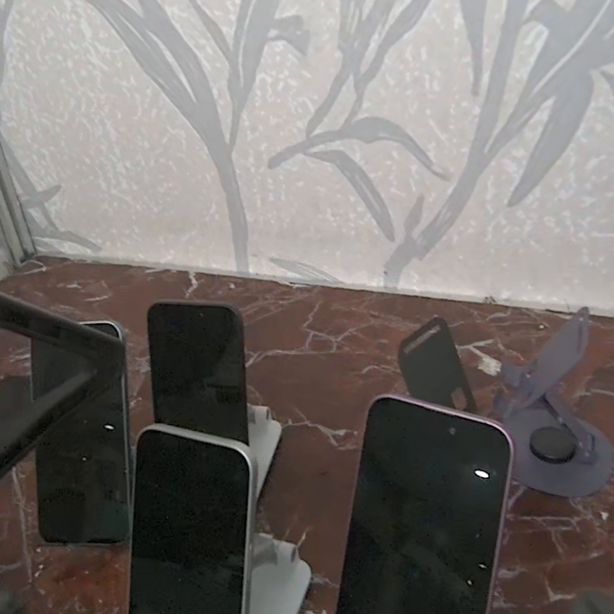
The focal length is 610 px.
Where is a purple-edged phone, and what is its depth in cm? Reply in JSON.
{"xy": [433, 459], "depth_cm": 28.5}
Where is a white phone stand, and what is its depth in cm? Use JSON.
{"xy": [277, 587], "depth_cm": 39.2}
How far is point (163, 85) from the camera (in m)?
0.745
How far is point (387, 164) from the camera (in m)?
0.676
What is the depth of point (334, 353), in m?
0.611
